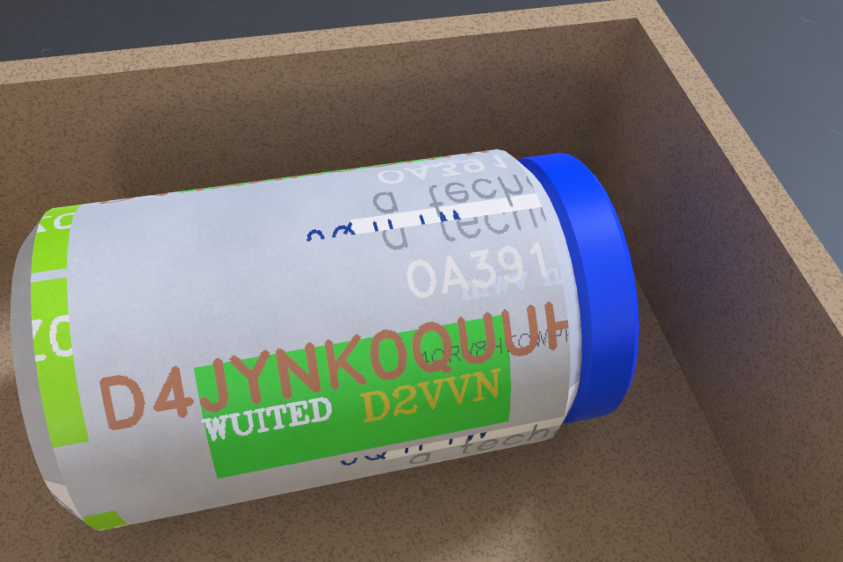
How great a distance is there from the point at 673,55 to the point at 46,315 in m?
0.187

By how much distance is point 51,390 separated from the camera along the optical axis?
6.53 inches

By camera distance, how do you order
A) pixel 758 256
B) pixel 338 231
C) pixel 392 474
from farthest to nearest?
pixel 392 474
pixel 758 256
pixel 338 231

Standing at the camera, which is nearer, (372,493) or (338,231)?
(338,231)

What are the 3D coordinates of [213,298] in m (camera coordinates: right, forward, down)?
(-0.045, 0.174, 0.004)

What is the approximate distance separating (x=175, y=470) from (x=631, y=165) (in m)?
0.177

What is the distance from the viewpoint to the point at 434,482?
0.234 m

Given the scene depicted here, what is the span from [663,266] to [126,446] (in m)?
0.173

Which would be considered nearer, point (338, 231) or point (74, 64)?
point (338, 231)

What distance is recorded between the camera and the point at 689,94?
9.17 inches

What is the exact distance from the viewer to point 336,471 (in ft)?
0.636

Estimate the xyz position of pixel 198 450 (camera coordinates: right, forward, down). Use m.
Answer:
(-0.048, 0.176, 0.037)

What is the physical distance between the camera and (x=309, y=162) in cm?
27.0

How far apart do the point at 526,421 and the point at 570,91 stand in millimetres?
126

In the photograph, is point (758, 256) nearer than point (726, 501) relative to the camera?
Yes

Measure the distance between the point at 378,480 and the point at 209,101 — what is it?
122 millimetres

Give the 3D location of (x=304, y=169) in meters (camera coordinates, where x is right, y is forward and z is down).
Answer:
(-0.039, 0.272, -0.037)

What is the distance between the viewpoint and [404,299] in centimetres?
18.0

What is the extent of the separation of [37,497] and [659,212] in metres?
0.204

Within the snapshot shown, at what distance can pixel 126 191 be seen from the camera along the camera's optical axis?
0.858 feet

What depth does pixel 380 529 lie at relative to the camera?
0.225 meters

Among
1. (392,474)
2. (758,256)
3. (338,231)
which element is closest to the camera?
(338,231)

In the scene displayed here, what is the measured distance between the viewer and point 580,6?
0.256 m
